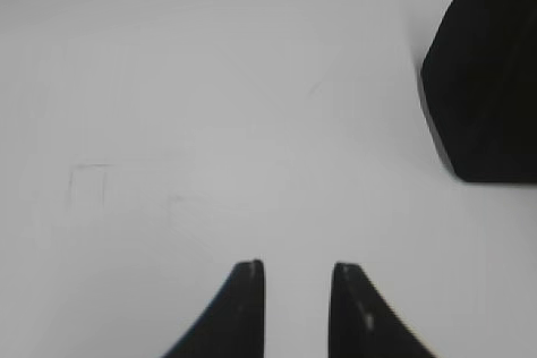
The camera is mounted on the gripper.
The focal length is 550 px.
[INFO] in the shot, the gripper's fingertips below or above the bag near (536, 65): below
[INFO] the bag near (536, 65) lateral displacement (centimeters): right by 14.6
